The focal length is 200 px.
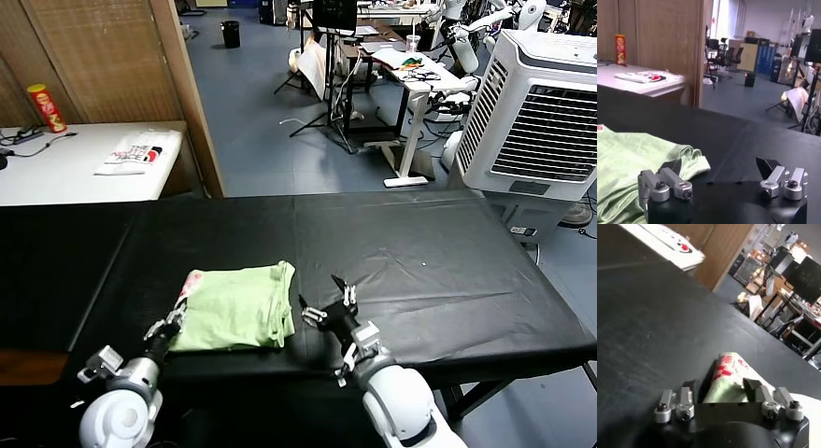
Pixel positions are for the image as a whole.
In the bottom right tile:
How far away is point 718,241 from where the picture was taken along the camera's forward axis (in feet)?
3.768

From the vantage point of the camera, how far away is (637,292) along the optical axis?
12.96 inches

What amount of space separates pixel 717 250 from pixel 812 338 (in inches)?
129.18

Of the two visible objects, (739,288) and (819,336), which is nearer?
(819,336)

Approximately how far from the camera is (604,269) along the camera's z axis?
12.80 inches

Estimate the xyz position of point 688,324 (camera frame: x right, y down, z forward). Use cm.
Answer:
(-3.5, -1.9, 34.7)

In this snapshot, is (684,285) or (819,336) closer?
(684,285)

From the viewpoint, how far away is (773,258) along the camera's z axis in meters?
2.859

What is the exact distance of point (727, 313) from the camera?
517 mm

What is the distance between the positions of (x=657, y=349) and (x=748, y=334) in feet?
0.950

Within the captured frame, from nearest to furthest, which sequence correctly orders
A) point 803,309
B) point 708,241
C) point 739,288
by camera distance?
point 708,241, point 803,309, point 739,288

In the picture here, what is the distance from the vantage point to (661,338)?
271mm

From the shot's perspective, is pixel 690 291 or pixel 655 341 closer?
pixel 655 341

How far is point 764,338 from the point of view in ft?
1.754

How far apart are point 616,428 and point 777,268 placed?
9.842 feet

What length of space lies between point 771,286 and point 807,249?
12.289 ft

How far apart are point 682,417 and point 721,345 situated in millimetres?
215

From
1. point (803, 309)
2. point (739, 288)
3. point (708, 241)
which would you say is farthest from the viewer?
point (739, 288)

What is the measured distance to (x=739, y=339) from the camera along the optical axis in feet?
1.421

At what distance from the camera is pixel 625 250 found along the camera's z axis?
440 millimetres

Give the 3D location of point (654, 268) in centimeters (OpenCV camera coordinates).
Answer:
(-12.5, -15.5, 46.1)

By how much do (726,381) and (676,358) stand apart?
76mm

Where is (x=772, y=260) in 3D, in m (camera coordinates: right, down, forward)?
(0.920, -1.086, 2.860)
